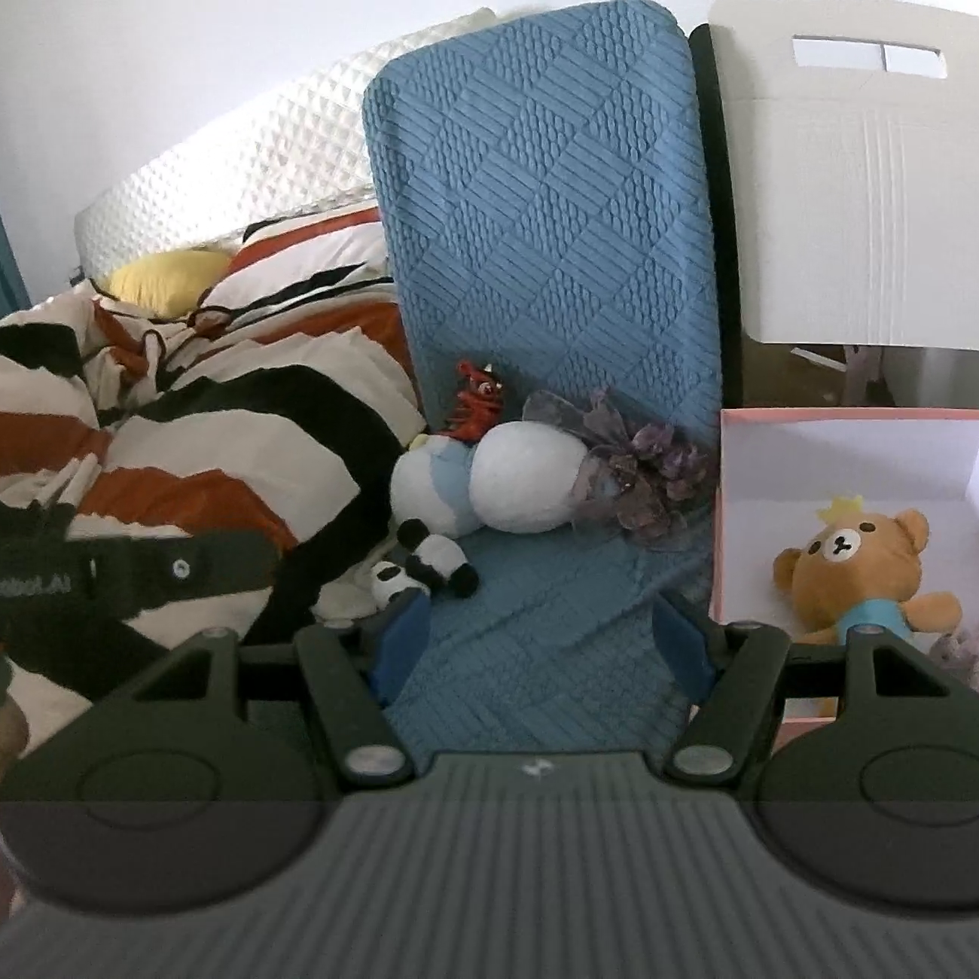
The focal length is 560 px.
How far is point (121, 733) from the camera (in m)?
0.053
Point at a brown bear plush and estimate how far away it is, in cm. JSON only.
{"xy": [860, 565], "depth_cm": 35.3}
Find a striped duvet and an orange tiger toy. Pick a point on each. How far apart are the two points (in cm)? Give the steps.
Striped duvet: pixel (193, 422), depth ≈ 60.5 cm
Orange tiger toy: pixel (476, 400), depth ≈ 57.2 cm
Gap in the image plane ≈ 36.8 cm
Depth gap = 60.5 - 57.2 = 3.3 cm
Straight-line distance = √(gap in the image plane² + depth gap²) = √(36.8² + 3.3²) = 36.9 cm
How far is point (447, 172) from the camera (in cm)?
48.5
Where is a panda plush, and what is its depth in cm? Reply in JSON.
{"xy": [427, 565], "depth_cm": 52.0}
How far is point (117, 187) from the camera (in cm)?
123.8
